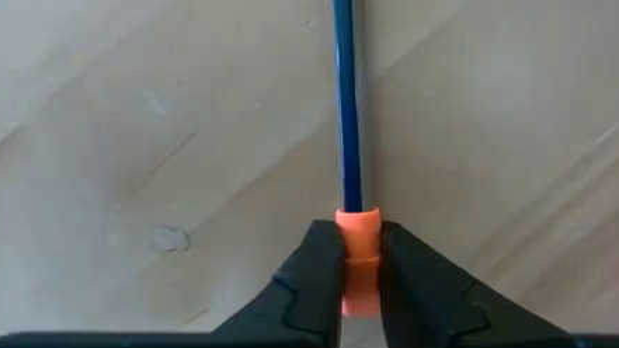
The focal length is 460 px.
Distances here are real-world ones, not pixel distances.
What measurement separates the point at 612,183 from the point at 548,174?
0.051 feet

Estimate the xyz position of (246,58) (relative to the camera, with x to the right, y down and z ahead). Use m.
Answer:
(-0.014, -0.025, 0.098)

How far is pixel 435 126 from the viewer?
0.328ft

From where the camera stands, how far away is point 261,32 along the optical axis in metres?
0.10

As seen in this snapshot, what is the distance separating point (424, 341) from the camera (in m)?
0.07

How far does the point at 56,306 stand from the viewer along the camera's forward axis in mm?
107

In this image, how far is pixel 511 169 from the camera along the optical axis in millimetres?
101

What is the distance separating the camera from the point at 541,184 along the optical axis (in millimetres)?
101

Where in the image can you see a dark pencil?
[344, 65]

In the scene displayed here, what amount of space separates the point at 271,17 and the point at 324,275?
0.182ft

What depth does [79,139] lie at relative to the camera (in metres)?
0.10

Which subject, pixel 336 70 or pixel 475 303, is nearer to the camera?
pixel 475 303

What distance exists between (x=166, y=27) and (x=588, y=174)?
100mm

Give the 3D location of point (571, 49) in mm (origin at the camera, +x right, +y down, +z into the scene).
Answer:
(58, -27, 97)

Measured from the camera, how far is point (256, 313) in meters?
0.06

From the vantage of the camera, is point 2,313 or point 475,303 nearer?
point 475,303
